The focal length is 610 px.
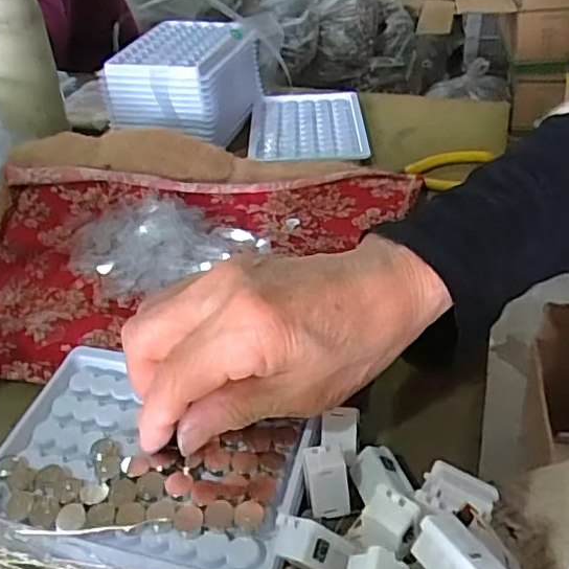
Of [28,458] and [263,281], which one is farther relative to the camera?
[28,458]

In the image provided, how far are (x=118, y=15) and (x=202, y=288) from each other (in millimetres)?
859

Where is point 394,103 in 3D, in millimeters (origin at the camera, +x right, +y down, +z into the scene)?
(106, -174, 580)

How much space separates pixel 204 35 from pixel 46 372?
34.9 cm

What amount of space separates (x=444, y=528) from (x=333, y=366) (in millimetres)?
67

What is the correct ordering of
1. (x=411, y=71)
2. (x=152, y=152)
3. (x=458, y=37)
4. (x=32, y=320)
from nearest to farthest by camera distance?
(x=32, y=320) < (x=152, y=152) < (x=411, y=71) < (x=458, y=37)

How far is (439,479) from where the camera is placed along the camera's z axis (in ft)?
0.805

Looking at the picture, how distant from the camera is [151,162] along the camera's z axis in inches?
16.83

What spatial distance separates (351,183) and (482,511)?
250mm

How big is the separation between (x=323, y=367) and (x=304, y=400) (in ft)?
0.053

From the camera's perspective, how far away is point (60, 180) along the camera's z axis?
1.373 ft

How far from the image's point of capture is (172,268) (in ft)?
1.216

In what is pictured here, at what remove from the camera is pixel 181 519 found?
0.791ft

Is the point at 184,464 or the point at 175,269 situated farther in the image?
the point at 175,269

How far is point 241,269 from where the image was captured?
0.239 meters

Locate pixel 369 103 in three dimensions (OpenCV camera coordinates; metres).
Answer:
(0.083, -0.176, 0.586)

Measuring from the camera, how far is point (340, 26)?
5.231 feet

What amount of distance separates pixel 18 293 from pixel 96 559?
0.643 feet

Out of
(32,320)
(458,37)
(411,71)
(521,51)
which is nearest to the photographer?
(32,320)

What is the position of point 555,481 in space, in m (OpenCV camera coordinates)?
(0.159, 0.115, 0.371)

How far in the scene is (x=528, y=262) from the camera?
0.941 feet

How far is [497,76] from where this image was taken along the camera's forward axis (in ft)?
6.035

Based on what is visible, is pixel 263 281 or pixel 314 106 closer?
pixel 263 281
